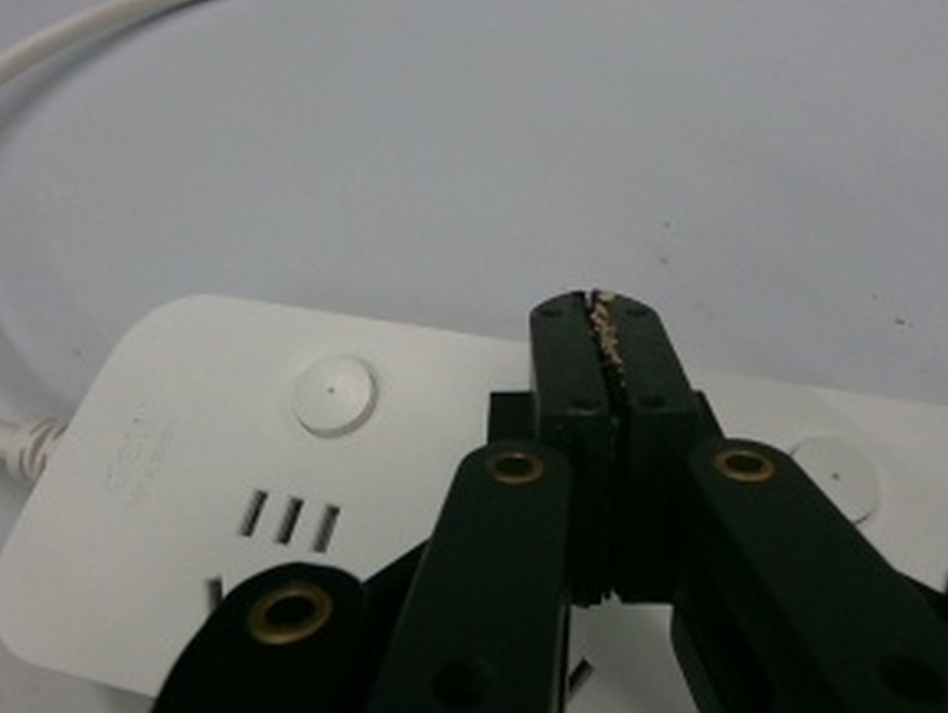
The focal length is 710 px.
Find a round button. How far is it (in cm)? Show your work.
Pixel: (335, 387)
Endpoints: (292, 397), (374, 397)
Apparent size = 374 - 292 = 82 px
Real size ≈ 1.5 cm
Depth = focal length * real size / apparent size = 710 * 1.5 / 82 = 13.0 cm
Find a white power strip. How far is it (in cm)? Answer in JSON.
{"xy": [276, 426], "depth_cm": 12.2}
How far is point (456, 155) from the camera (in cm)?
19.5
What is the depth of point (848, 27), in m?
0.21
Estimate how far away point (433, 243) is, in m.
0.18
